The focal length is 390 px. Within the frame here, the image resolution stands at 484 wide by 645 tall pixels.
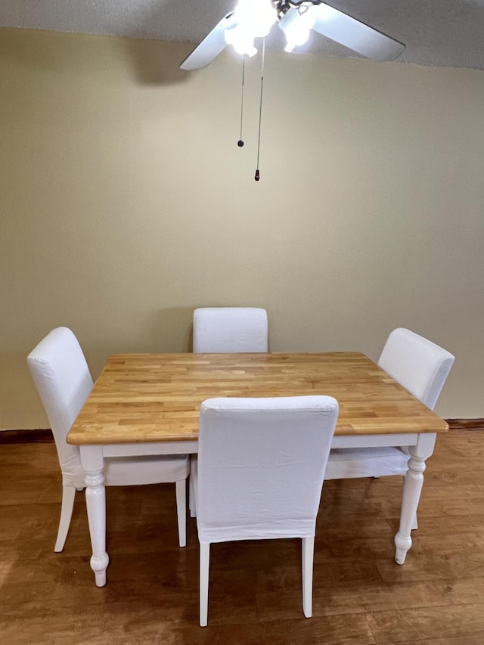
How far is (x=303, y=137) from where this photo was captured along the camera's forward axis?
2.26 meters

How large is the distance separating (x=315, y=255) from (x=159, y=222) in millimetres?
962

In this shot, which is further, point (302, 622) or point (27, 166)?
point (27, 166)

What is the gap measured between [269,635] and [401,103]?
2.68 metres

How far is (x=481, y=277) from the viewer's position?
2600 millimetres

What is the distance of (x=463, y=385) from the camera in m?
2.74

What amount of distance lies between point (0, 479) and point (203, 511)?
4.81ft

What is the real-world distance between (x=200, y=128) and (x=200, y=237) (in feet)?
1.95

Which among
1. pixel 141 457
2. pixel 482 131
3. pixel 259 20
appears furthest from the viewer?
pixel 482 131

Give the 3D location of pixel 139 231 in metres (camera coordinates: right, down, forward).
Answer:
(-0.59, -0.53, 2.27)

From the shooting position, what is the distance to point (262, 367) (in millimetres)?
1903

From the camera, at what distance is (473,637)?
1.39 m

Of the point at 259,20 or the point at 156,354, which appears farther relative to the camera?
the point at 156,354

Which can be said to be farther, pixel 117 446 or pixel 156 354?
pixel 156 354

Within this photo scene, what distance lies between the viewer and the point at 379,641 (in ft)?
4.47

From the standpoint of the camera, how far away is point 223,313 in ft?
7.27

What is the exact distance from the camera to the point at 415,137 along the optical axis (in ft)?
7.70

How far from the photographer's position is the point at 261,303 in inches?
96.9

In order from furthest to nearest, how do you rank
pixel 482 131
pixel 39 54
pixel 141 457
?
pixel 482 131 > pixel 39 54 > pixel 141 457

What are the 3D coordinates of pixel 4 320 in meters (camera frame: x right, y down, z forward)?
(-1.39, -0.01, 2.31)

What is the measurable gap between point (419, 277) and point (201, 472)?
200 cm

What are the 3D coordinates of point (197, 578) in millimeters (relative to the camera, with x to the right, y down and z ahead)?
(-182, 1035, 1588)

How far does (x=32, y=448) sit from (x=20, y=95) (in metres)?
2.00
